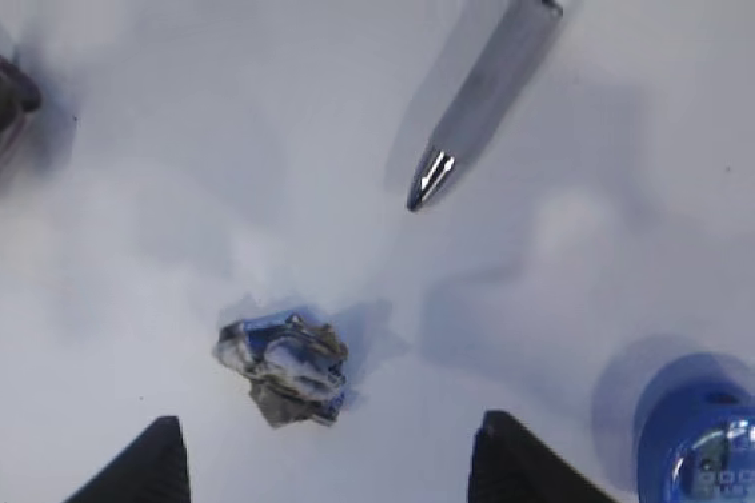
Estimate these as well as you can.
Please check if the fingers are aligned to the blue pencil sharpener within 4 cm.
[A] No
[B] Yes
A
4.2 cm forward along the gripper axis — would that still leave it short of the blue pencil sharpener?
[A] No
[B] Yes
A
